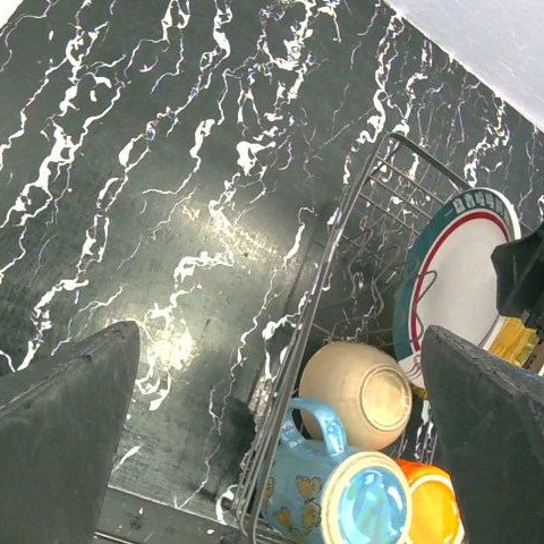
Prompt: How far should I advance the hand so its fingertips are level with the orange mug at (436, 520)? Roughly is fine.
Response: Close to 1 in.

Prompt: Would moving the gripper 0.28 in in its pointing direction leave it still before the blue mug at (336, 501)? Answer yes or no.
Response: yes

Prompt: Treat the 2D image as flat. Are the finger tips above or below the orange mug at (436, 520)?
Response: The finger tips appear above the orange mug at (436, 520) in the 2D image.

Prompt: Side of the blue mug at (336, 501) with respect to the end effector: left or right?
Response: Right for the blue mug at (336, 501).

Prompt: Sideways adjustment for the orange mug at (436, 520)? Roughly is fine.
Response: I'd say 5 in to the right.

